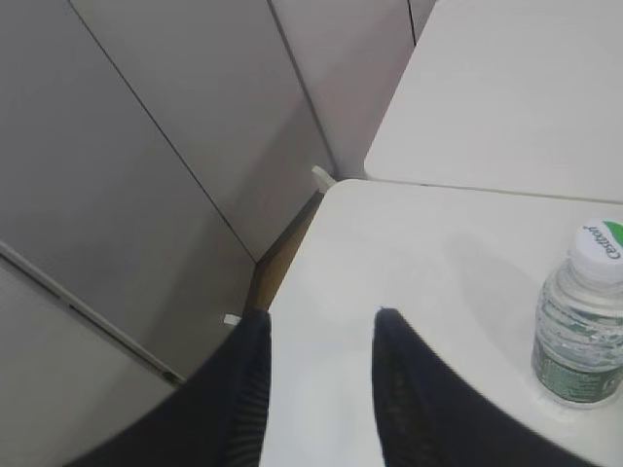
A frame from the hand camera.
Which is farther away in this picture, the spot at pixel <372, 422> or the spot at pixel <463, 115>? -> That would be the spot at pixel <463, 115>.
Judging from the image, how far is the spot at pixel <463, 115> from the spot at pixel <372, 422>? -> About 38.4 cm.
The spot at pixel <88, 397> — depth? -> Looks like 84.9 cm.
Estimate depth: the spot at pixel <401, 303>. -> 45.7 cm from the camera.
